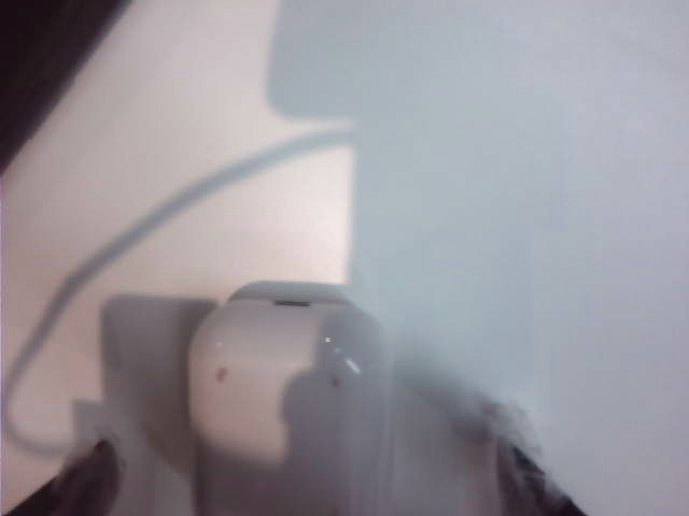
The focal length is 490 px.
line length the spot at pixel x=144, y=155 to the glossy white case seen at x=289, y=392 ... 6.4 cm
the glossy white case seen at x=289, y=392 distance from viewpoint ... 9.7 cm
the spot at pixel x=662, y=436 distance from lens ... 10.6 cm
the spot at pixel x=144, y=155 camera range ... 11.4 cm
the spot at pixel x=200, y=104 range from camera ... 11.0 cm
